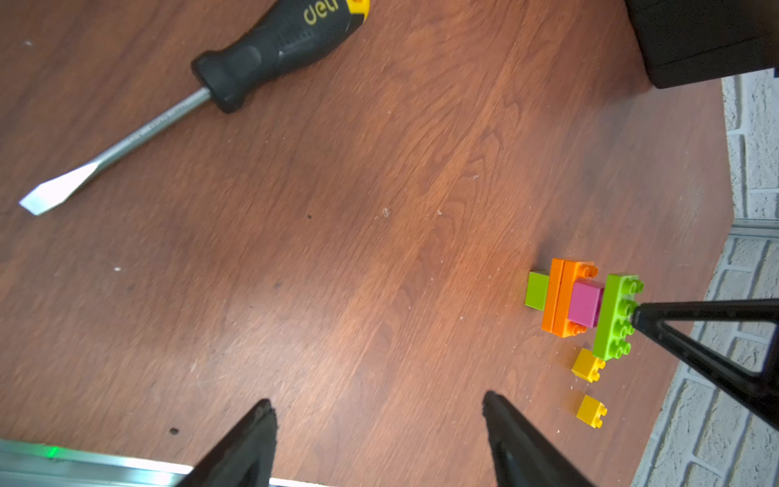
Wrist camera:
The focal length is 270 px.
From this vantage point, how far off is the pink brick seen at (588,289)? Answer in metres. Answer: 0.232 m
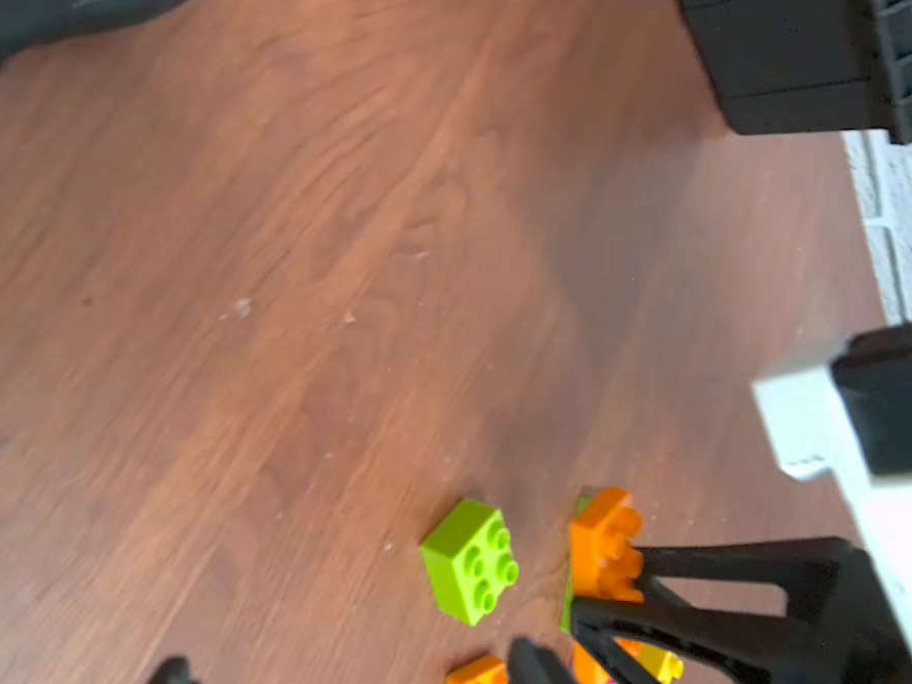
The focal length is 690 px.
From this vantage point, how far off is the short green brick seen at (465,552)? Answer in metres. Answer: 0.273 m
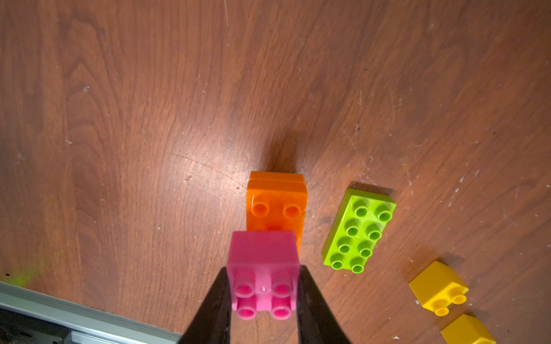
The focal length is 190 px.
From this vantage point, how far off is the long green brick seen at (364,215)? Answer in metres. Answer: 0.129 m
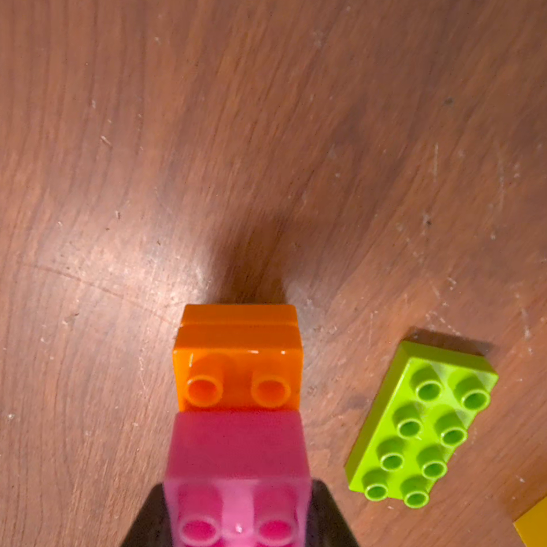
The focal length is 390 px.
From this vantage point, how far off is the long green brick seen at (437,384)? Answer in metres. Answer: 0.127 m
